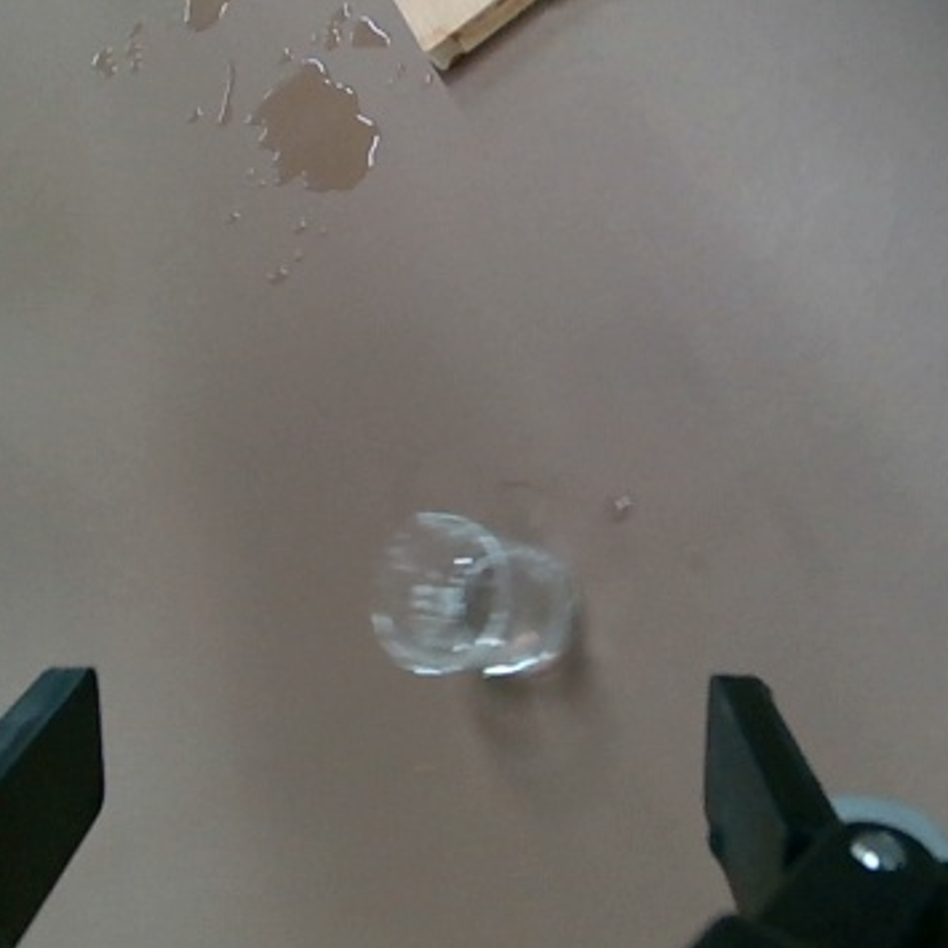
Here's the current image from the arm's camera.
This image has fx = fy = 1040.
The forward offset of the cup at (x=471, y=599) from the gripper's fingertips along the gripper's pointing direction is 21 centimeters.
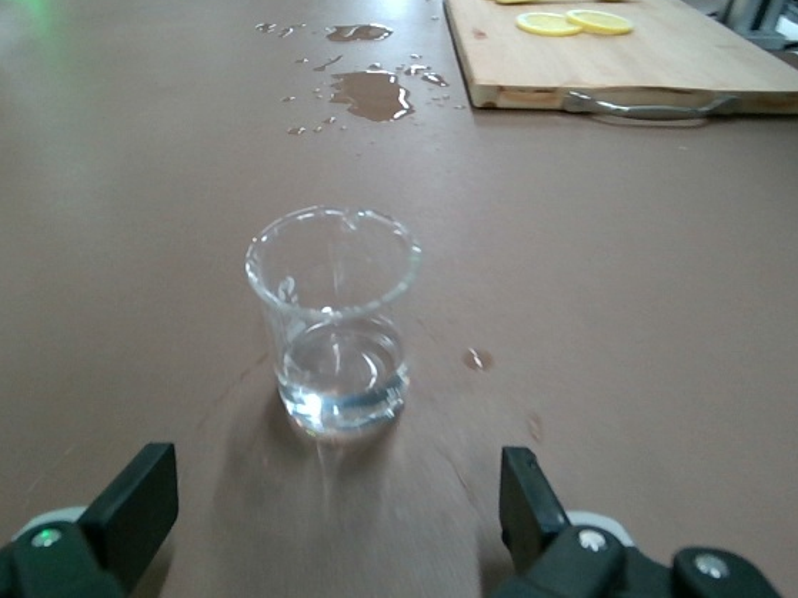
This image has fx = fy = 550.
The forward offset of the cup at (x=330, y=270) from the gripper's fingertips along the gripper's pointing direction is 8 centimeters.
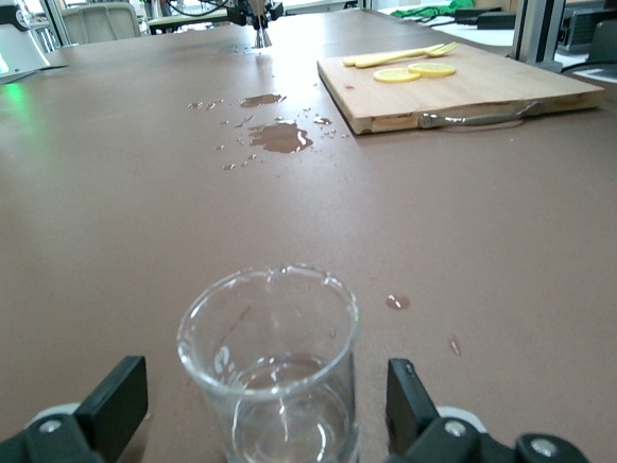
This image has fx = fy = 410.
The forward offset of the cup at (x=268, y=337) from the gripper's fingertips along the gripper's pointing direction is 2 centimeters.
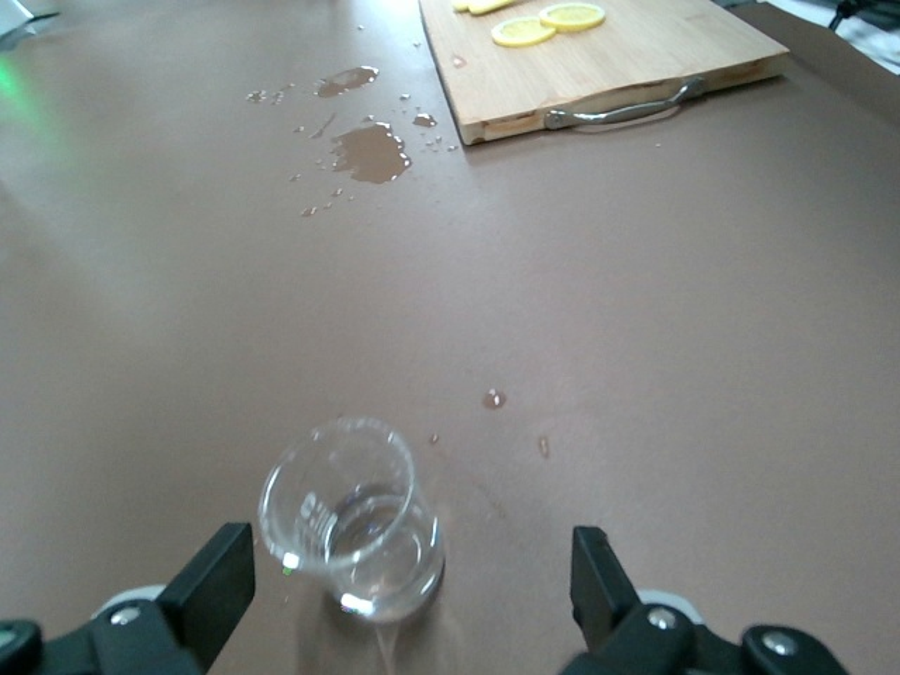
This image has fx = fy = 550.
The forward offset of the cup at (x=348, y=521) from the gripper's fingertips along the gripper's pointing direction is 5 centimeters.
